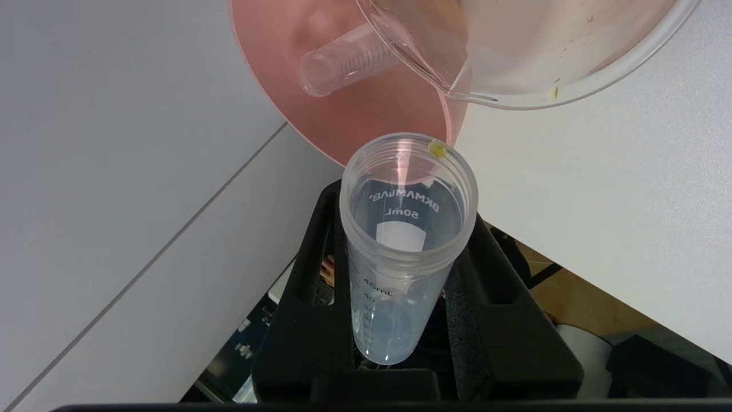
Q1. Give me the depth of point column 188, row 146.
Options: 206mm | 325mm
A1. 325mm

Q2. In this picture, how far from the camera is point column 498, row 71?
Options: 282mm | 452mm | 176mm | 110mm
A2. 110mm

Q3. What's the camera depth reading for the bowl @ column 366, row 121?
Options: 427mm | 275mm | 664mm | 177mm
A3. 275mm

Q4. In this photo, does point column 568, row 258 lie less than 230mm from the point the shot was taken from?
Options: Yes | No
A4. No

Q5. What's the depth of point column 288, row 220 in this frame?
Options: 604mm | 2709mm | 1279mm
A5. 604mm

